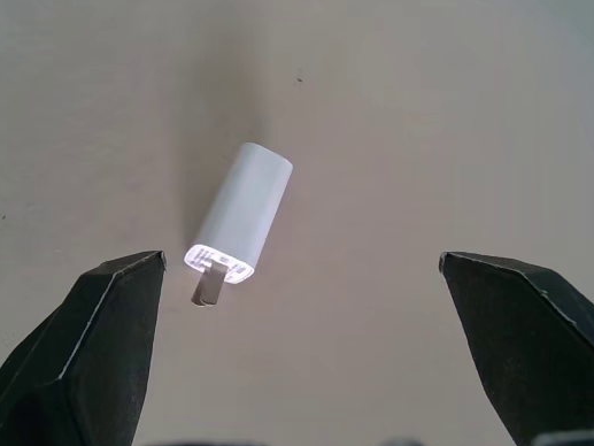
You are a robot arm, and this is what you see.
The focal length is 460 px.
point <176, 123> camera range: 20 cm
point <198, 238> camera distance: 17 cm
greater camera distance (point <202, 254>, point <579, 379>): Point <202, 254>
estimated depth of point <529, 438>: 8 cm
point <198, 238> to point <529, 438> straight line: 13 cm
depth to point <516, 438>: 8 cm
